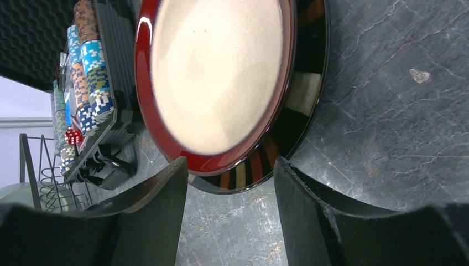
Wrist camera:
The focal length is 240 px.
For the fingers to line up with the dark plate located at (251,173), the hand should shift 0.015m to the right.
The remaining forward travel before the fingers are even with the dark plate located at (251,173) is 0.010m.
